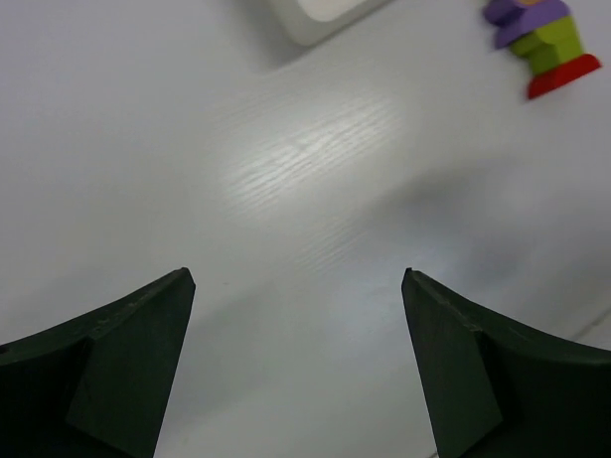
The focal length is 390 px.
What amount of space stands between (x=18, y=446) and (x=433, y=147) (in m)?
0.34

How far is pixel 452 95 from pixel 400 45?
0.07 meters

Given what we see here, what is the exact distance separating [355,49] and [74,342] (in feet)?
1.04

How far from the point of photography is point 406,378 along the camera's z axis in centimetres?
34.1

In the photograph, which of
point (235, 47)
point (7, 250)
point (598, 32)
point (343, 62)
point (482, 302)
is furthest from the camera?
point (598, 32)

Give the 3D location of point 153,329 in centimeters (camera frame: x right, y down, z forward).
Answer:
(-4.5, 3.0, 11.6)

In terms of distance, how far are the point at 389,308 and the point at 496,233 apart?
0.13m

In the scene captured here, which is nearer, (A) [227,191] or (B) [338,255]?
(A) [227,191]

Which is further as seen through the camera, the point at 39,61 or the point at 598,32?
the point at 598,32

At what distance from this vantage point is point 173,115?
0.29 meters

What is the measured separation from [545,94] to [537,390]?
1.368 feet

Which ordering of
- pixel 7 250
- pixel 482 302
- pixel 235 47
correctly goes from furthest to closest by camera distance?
pixel 482 302 → pixel 235 47 → pixel 7 250

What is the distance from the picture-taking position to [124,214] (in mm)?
280

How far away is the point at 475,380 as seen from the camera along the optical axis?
0.08m

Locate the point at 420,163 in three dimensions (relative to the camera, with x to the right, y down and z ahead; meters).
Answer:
(0.103, -0.058, 0.345)

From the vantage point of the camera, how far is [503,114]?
37.0 cm

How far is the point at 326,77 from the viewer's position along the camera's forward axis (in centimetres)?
32.1

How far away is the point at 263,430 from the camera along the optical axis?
1.005 ft

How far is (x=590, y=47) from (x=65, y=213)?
517 millimetres

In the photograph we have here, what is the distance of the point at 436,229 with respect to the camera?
34.9 centimetres

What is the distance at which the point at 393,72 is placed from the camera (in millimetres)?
338

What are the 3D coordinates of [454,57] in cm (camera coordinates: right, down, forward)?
(13.8, -15.9, 35.5)

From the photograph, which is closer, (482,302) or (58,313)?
(58,313)
